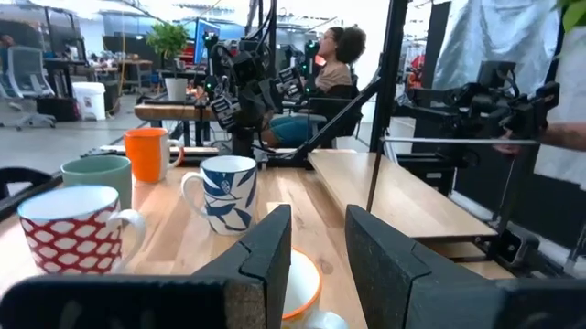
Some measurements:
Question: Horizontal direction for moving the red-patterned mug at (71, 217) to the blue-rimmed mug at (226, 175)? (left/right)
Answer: right

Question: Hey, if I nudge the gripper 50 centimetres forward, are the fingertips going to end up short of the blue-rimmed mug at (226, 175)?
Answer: no

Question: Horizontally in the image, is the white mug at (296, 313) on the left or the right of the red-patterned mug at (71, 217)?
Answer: right

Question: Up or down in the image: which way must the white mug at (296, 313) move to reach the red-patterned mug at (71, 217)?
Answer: up

